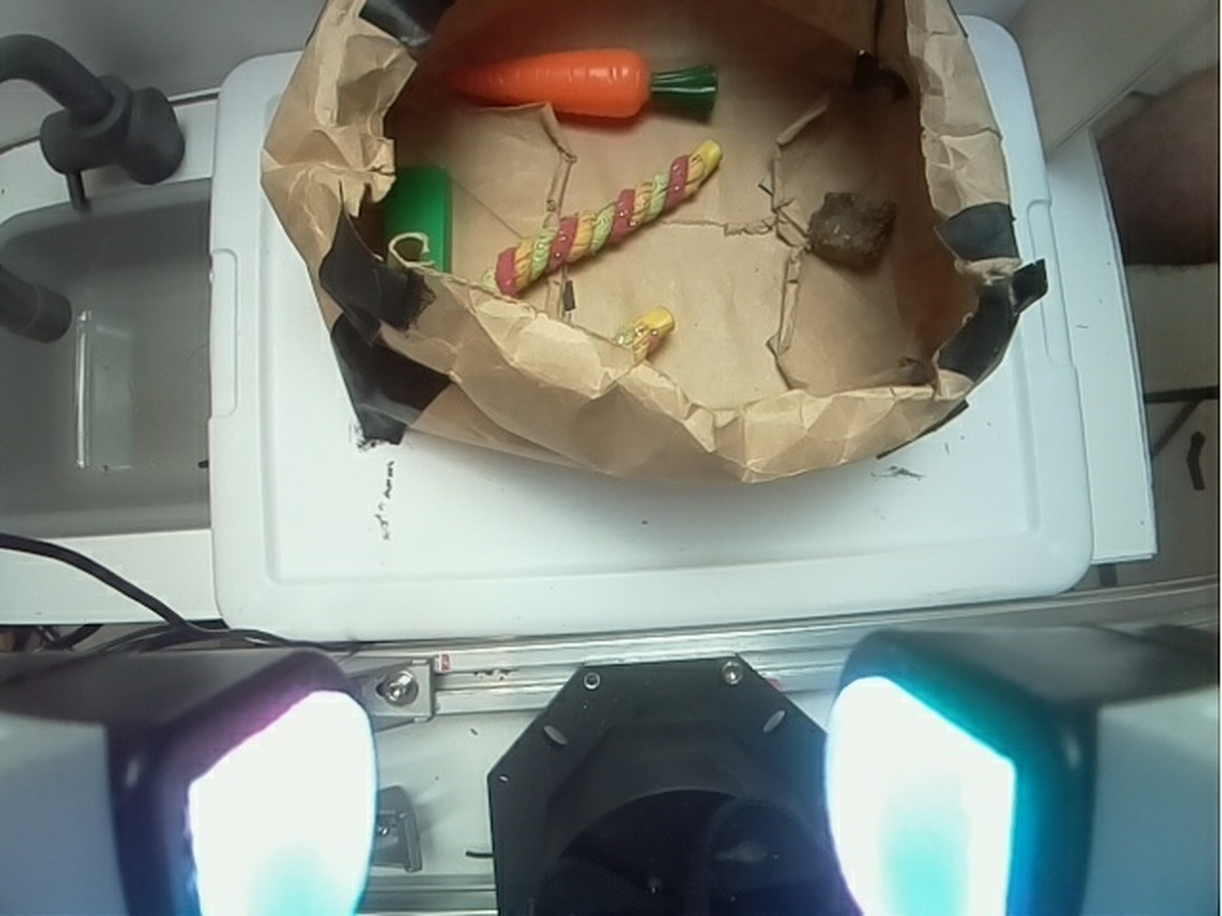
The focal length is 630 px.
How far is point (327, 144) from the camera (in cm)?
20.2
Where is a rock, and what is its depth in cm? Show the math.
Pixel: (850, 224)
Edge pixels: (809, 216), (887, 242)
Apparent size = sqrt((887 - 809)^2 + (242 - 216)^2) = 82 px
Physical size ≈ 3.6 cm
Depth = focal length * physical size / apparent size = 630 * 3.6 / 82 = 27.7 cm
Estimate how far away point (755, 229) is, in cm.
29.5
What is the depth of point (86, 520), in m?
0.305
